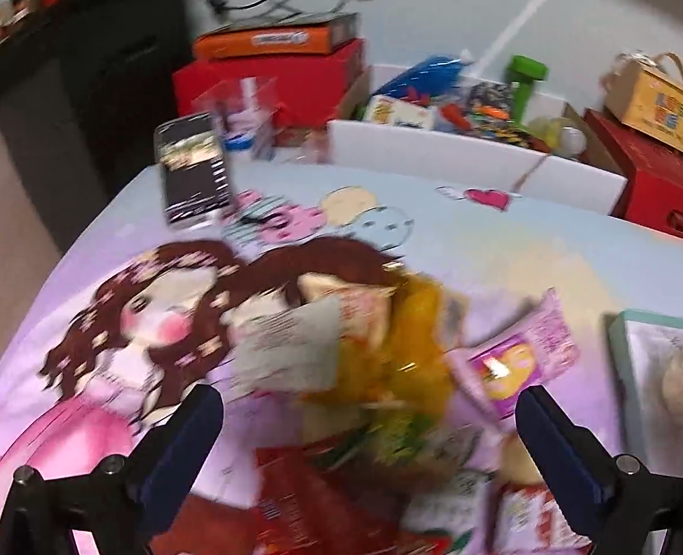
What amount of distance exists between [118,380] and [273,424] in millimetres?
132

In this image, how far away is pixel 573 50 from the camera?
0.483 metres

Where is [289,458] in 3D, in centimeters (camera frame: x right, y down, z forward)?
(-2.9, 9.5, 17.2)

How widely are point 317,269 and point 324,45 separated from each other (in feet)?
1.254

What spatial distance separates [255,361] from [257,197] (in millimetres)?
223

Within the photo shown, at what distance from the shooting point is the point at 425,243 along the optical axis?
1.066 ft

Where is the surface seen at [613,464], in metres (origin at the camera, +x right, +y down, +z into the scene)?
(0.062, 0.043, 0.057)

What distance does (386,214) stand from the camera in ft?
1.157

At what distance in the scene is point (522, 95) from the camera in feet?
1.811

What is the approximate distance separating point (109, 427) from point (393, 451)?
0.666 feet

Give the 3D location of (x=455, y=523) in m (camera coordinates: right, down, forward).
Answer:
(0.059, 0.133, 0.153)

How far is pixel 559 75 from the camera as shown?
1.748 ft

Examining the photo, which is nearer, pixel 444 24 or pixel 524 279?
pixel 524 279

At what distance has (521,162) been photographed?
0.395m

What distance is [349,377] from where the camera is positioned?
8.18 inches

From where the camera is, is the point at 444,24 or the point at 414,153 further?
the point at 444,24

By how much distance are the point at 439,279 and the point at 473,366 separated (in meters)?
0.102

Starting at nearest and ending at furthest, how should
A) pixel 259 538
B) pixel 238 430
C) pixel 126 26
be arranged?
pixel 259 538 < pixel 238 430 < pixel 126 26

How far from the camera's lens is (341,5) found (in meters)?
0.554

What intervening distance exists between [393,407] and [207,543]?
14.7cm

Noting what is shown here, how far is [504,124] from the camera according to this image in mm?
543

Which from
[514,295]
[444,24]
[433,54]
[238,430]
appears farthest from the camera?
[433,54]

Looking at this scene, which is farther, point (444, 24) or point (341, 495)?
point (444, 24)
